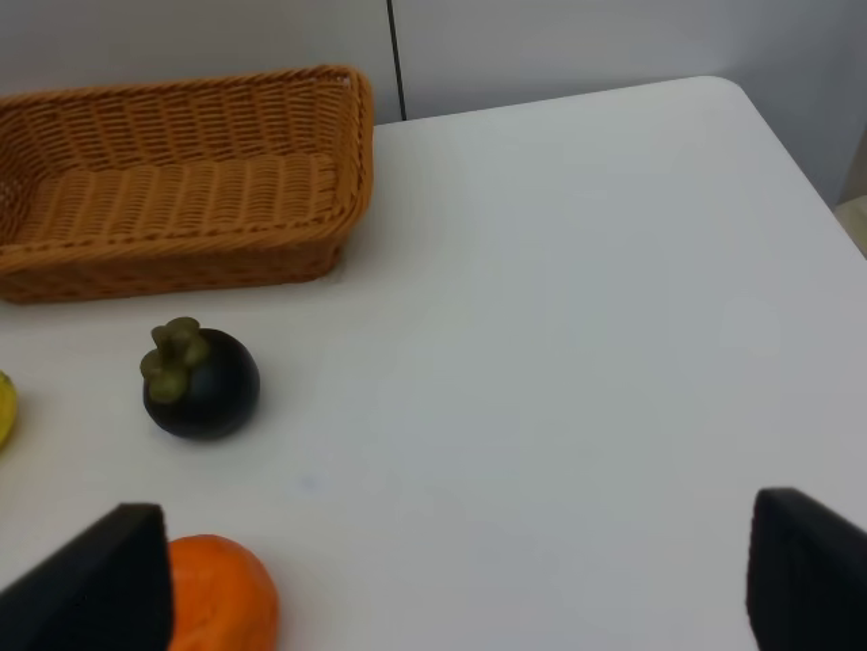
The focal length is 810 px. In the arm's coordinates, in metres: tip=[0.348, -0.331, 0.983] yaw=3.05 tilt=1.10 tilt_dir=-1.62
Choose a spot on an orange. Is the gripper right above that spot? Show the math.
Orange: at (217, 596)
Going straight down, the gripper lands: below the image
Error right in the image ≈ -0.115 m
Error up in the image ≈ 0.091 m
Image right, in the arm's axes = (cos(yaw), sin(yaw)) = (cos(3.05), sin(3.05)) = (-0.996, 0.091)
Image up, in the arm's axes = (-sin(yaw), cos(yaw)) = (-0.091, -0.996)
Move = error right × image right + error up × image up = -0.115 × (-0.996, 0.091) + 0.091 × (-0.091, -0.996) = (0.106, -0.101) m
Goal = tip + move = (0.348, -0.331) + (0.106, -0.101) = (0.454, -0.432) m
Length of the move = √(0.106² + (-0.101)²) = 0.146 m
Lined up (within 0.02 m)? 0.146 ≥ 0.02, so no
